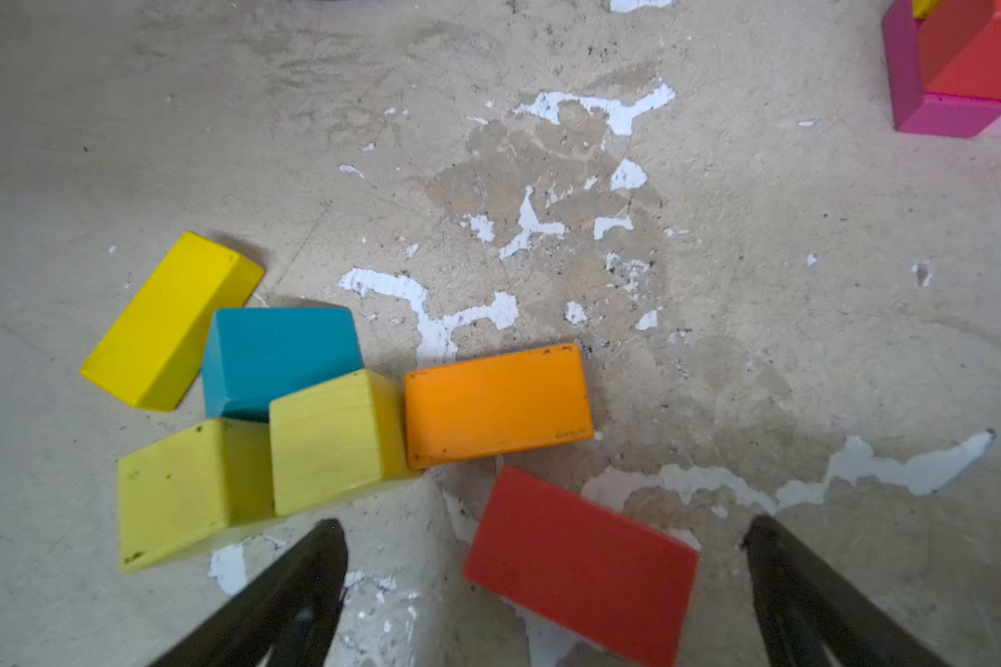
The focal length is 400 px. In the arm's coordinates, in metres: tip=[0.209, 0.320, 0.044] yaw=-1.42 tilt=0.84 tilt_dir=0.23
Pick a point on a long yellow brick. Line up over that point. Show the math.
Long yellow brick: at (172, 320)
Going straight down, the gripper lands at: (545, 533)
Offset right in the picture ≈ -0.131 m
Offset up in the picture ≈ 0.062 m
Picture right, in the arm's axes = (cos(yaw), sin(yaw)) = (cos(-1.42), sin(-1.42)) = (0.150, -0.989)
Picture up, in the arm's axes = (-sin(yaw), cos(yaw)) = (0.989, 0.150)
Move = offset right * picture right + offset up * picture up = -0.131 * (0.150, -0.989) + 0.062 * (0.989, 0.150) = (0.042, 0.139) m
New position = tip + move = (0.209, 0.320) + (0.042, 0.139) = (0.251, 0.459) m
Distance to move = sqrt(0.042^2 + 0.139^2) = 0.145 m
Already lined up (within 0.02 m)? 0.145 >= 0.02, so no
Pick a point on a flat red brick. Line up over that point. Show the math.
Flat red brick: at (582, 567)
Going straight down, the gripper lands at: (545, 533)
Offset right in the picture ≈ 0.010 m
Offset up in the picture ≈ -0.008 m
Picture right, in the arm's axes = (cos(yaw), sin(yaw)) = (cos(-1.42), sin(-1.42)) = (0.150, -0.989)
Picture up, in the arm's axes = (-sin(yaw), cos(yaw)) = (0.989, 0.150)
Move = offset right * picture right + offset up * picture up = 0.010 * (0.150, -0.989) + (-0.008) * (0.989, 0.150) = (-0.006, -0.011) m
New position = tip + move = (0.209, 0.320) + (-0.006, -0.011) = (0.203, 0.309) m
Distance to move = sqrt((-0.006)^2 + (-0.011)^2) = 0.013 m
Already lined up (within 0.02 m)? 0.013 < 0.02, so yes
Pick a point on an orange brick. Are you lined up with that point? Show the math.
Orange brick: at (499, 403)
Going straight down, the gripper lands at: (545, 533)
Offset right in the picture ≈ -0.014 m
Offset up in the picture ≈ 0.034 m
Picture right, in the arm's axes = (cos(yaw), sin(yaw)) = (cos(-1.42), sin(-1.42)) = (0.150, -0.989)
Picture up, in the arm's axes = (-sin(yaw), cos(yaw)) = (0.989, 0.150)
Move = offset right * picture right + offset up * picture up = -0.014 * (0.150, -0.989) + 0.034 * (0.989, 0.150) = (0.032, 0.019) m
New position = tip + move = (0.209, 0.320) + (0.032, 0.019) = (0.241, 0.339) m
Distance to move = sqrt(0.032^2 + 0.019^2) = 0.037 m
Lined up (within 0.02 m)? 0.037 >= 0.02, so no
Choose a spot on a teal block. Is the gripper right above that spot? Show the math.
Teal block: at (279, 358)
Going straight down, the gripper lands at: (545, 533)
Offset right in the picture ≈ -0.086 m
Offset up in the picture ≈ 0.047 m
Picture right, in the arm's axes = (cos(yaw), sin(yaw)) = (cos(-1.42), sin(-1.42)) = (0.150, -0.989)
Picture up, in the arm's axes = (-sin(yaw), cos(yaw)) = (0.989, 0.150)
Move = offset right * picture right + offset up * picture up = -0.086 * (0.150, -0.989) + 0.047 * (0.989, 0.150) = (0.034, 0.092) m
New position = tip + move = (0.209, 0.320) + (0.034, 0.092) = (0.243, 0.412) m
Distance to move = sqrt(0.034^2 + 0.092^2) = 0.098 m
Lined up (within 0.02 m)? 0.098 >= 0.02, so no
